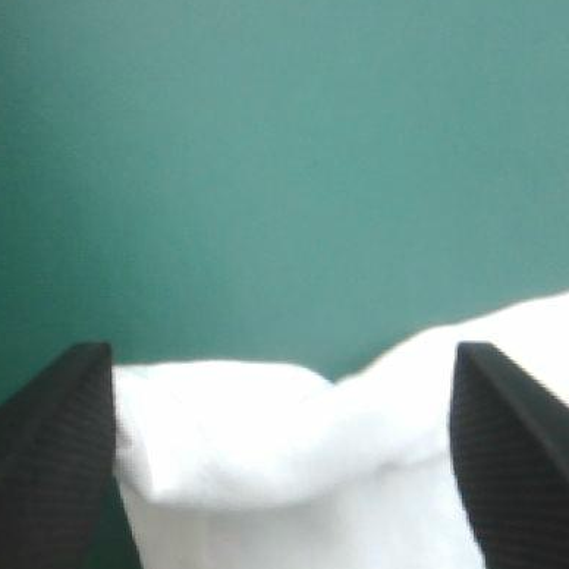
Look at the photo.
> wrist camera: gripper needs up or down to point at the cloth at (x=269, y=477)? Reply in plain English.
Camera frame says down.
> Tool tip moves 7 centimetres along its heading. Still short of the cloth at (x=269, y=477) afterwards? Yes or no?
no
